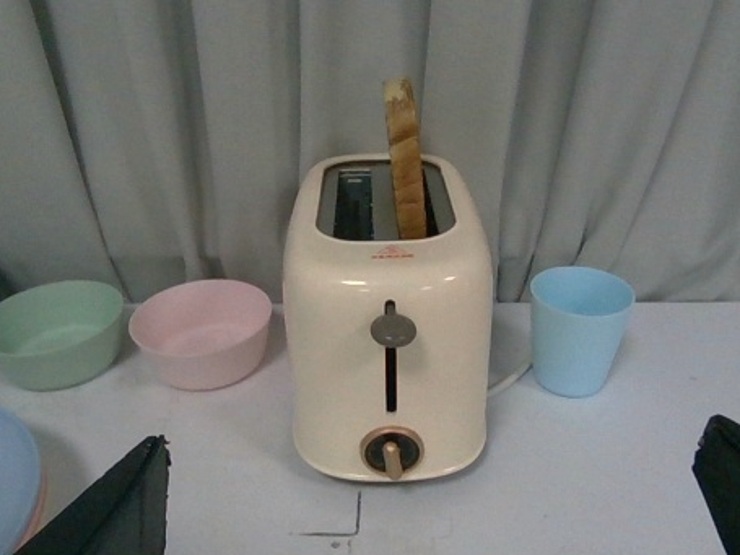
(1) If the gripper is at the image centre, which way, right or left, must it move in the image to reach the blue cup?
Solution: Right
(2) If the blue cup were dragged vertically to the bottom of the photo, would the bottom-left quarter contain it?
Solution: No
